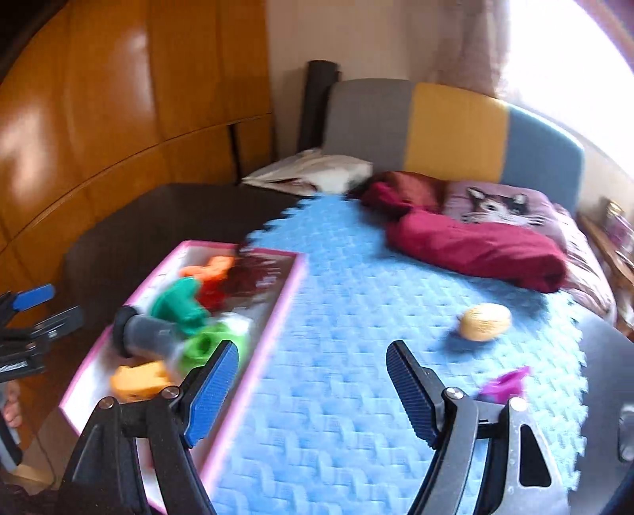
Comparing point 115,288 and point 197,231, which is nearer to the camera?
point 115,288

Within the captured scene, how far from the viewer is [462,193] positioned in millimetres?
633

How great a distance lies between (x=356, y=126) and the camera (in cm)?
85.4

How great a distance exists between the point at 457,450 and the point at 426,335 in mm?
205

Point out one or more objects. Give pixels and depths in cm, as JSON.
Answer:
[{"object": "yellowish ball", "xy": [484, 322], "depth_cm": 20.3}, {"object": "blue foam mat", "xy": [357, 317], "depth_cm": 25.3}]

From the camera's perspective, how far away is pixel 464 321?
211 millimetres

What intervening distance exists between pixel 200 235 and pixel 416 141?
2.655 feet

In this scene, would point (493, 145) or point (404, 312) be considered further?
point (493, 145)

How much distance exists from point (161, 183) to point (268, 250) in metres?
0.897

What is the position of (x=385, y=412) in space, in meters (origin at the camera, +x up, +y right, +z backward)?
(-0.114, 0.062, -0.175)

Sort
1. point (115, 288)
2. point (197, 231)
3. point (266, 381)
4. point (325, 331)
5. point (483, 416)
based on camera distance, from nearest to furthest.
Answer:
point (483, 416) → point (266, 381) → point (325, 331) → point (115, 288) → point (197, 231)

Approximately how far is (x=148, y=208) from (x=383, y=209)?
26.16 inches

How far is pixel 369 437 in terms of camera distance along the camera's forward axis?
0.523 feet

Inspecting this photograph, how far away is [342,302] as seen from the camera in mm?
270

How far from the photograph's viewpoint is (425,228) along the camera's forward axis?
0.320m

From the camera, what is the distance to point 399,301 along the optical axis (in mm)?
267

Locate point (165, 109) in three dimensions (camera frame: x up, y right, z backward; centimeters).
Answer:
(70.1, -61.5, -70.5)

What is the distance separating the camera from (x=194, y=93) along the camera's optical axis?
77.7 cm
